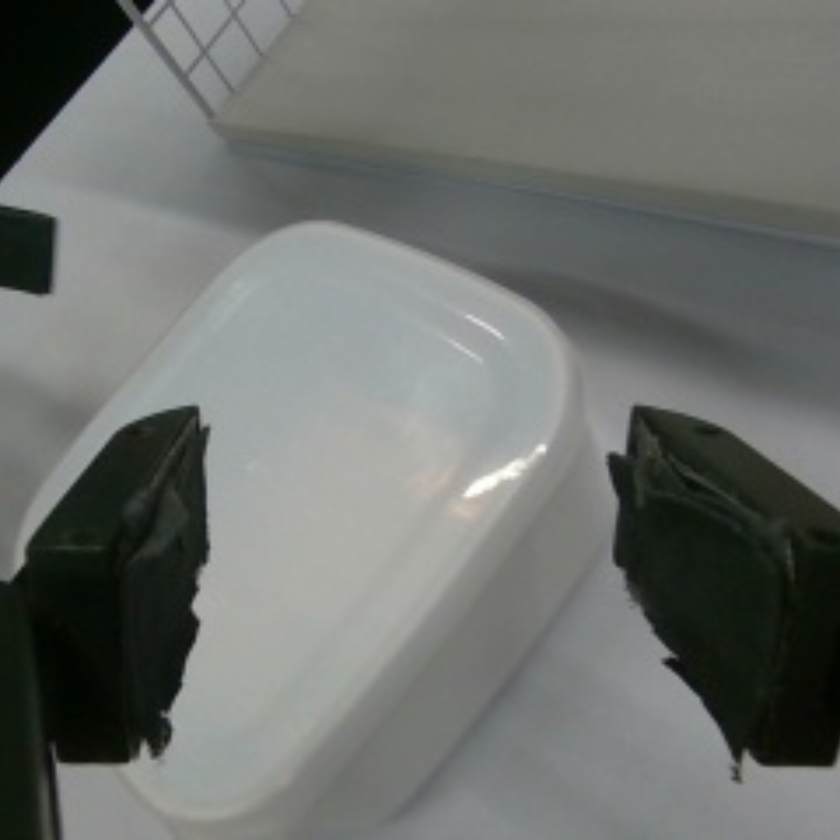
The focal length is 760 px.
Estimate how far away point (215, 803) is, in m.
0.136
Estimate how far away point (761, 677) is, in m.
0.072
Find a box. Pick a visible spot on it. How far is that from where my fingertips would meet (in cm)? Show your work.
Where the fingertips would meet: pixel (409, 463), depth ≈ 11.2 cm
Box: pixel (341, 526), depth ≈ 15.1 cm
Ahead = object depth - fingertip depth = 15.1 - 11.2 = 3.9 cm
Right of the fingertips ≈ -1.0 cm
Down from the fingertips ≈ 1.5 cm
Total distance = √(ahead² + right² + down²) = √(3.9² + (-1.0)² + 1.5²) = 4.3 cm
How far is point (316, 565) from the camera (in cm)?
15.0
